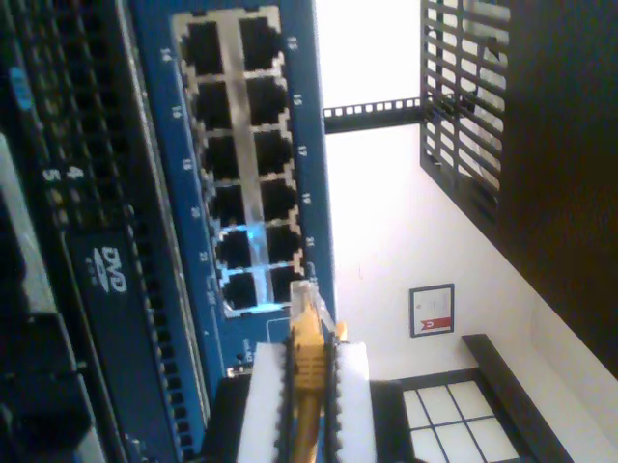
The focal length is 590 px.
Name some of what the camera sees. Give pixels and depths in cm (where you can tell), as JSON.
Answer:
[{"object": "blue switch", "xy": [240, 155], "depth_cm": 15.4}, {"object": "cable", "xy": [307, 363]}]

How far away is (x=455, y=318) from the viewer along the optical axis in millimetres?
4829

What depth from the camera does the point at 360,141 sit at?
3.810 m

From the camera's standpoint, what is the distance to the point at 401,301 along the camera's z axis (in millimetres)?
4620

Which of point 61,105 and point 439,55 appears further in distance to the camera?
point 439,55

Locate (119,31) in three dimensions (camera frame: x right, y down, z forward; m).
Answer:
(-0.043, -0.043, 0.129)

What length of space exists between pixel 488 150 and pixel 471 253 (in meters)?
4.157

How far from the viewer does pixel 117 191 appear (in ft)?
0.469

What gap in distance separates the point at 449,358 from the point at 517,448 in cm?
108.3

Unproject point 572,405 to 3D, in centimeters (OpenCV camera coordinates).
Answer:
(186.3, 128.5, 431.5)

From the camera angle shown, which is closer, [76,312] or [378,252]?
[76,312]

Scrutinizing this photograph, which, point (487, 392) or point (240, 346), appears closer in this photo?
point (240, 346)

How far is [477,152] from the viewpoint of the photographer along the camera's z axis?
44.9 cm

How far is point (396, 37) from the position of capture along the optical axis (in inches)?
103.45

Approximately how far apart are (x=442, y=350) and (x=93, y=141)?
5086mm

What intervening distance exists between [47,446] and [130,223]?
0.071 m

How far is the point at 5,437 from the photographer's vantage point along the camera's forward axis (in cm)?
16.5

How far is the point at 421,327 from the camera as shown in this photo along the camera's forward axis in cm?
484.3
